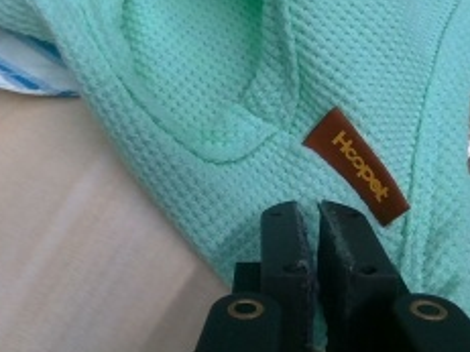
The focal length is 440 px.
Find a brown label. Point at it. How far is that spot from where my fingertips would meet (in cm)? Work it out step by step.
Where the fingertips would meet: at (310, 237), depth ≈ 11.2 cm
Brown label: at (357, 167), depth ≈ 9.7 cm
Ahead = object depth - fingertip depth = 9.7 - 11.2 = -1.5 cm
Right of the fingertips ≈ 0.9 cm
Down from the fingertips ≈ -1.6 cm
Straight-line distance = sqrt(ahead^2 + right^2 + down^2) = sqrt((-1.5)^2 + 0.9^2 + (-1.6)^2) = 2.4 cm
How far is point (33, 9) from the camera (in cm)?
10.0
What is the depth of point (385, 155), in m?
0.097
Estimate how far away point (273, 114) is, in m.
0.101
